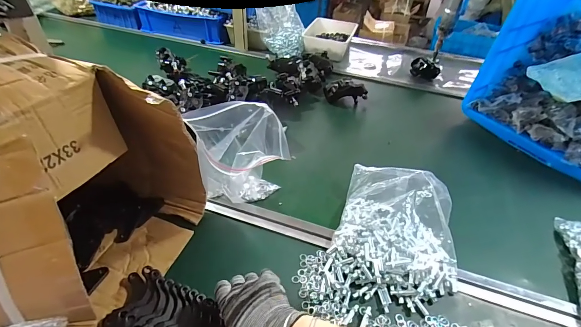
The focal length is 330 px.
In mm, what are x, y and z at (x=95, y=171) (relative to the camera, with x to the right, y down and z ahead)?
(-261, 11, 440)

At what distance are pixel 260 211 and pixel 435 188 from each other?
314 mm

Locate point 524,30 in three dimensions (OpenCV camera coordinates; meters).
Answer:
(0.571, -0.325, 0.801)

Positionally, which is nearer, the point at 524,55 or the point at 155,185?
the point at 155,185

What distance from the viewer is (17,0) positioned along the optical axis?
0.448 meters

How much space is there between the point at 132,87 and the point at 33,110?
0.105 m

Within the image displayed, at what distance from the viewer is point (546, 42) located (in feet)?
2.739

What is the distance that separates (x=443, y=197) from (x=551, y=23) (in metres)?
0.639

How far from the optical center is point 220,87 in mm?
846

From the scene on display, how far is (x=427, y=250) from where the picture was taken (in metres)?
0.528

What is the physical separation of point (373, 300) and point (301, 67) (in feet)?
2.248

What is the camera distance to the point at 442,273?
1.697ft

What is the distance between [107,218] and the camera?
1.856ft

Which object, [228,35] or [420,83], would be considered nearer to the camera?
[420,83]

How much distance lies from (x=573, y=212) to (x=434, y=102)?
45.5 centimetres

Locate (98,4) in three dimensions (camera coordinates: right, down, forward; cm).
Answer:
(-74.3, -61.5, 126.9)

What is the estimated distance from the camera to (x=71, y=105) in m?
0.401

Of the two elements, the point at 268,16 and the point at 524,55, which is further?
the point at 268,16

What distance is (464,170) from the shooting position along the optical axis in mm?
765

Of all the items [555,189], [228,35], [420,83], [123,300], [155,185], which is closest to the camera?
[123,300]

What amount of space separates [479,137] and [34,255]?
0.925 m

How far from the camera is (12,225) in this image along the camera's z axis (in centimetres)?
34.7

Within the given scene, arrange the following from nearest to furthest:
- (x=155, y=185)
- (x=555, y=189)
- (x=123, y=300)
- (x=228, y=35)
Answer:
(x=123, y=300)
(x=155, y=185)
(x=555, y=189)
(x=228, y=35)
